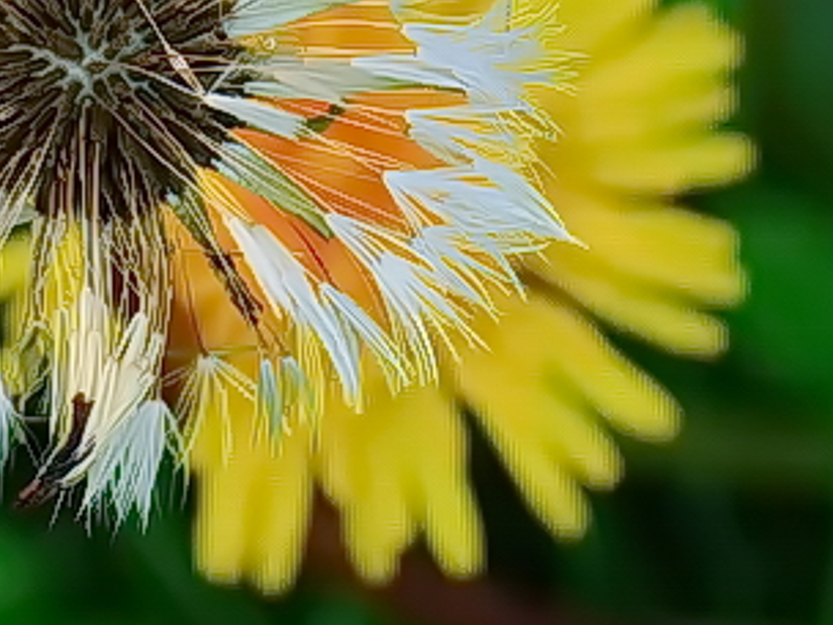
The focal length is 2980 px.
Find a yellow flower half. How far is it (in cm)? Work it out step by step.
Pixel: (541, 322)
Opposite edges: (278, 590), (705, 9)
Span in pixels = √((705 - 278)² + (590 - 9)²) = 721 px
Real span ≈ 3.5 cm
Distance from the camera = focal length × real span / span in pixels = 2980 × 3.5 / 721 = 14.5 cm
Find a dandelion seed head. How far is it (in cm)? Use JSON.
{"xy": [94, 47], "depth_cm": 12.9}
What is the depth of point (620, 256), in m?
0.144
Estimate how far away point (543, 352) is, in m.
0.145
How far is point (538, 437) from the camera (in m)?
0.144
